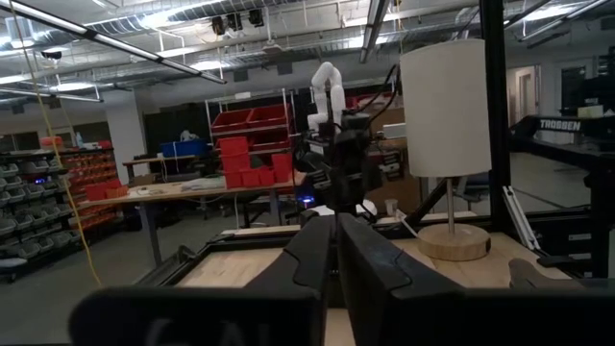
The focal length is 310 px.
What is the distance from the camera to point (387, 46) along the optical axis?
4765 mm

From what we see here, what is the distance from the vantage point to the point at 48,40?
144.87 inches

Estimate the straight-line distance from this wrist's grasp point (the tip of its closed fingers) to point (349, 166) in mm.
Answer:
514

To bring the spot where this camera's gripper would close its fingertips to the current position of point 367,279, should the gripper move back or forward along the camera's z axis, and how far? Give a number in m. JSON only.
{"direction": "back", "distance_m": 0.036}

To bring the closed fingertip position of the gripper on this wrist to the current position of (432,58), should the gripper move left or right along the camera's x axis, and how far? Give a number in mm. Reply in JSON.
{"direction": "right", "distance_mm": 217}

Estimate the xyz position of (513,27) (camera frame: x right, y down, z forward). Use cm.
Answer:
(305.4, -222.8, 461.1)

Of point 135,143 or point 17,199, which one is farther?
point 135,143

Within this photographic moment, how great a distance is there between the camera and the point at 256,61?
4833 mm

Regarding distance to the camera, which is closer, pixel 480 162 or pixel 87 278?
pixel 480 162

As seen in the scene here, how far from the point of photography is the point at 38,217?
11.085ft

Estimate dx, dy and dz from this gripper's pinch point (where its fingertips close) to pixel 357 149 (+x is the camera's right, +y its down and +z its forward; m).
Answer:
(0.084, -0.071, 0.503)

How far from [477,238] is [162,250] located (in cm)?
301.3

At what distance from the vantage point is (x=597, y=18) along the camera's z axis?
14.565ft

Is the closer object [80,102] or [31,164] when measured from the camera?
[31,164]

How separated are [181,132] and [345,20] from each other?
2921 millimetres

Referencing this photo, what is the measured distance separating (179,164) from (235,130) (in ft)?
3.050

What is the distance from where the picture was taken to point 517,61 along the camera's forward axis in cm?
463.2

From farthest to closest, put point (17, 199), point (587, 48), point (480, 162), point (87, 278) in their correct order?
point (587, 48) > point (17, 199) > point (87, 278) > point (480, 162)

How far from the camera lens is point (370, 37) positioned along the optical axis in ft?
13.874

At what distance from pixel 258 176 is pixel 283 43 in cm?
300.7

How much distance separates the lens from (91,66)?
4.344 meters

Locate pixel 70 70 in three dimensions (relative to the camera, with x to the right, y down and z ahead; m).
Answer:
(-3.369, -1.484, 4.331)

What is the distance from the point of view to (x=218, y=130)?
134.82 inches

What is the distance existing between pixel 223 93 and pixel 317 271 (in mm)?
5236

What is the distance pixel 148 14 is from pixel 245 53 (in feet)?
4.799

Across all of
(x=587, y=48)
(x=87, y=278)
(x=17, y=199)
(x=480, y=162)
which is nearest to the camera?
(x=480, y=162)

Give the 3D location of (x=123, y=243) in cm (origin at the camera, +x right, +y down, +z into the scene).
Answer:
(-214.0, 77.6, 354.4)
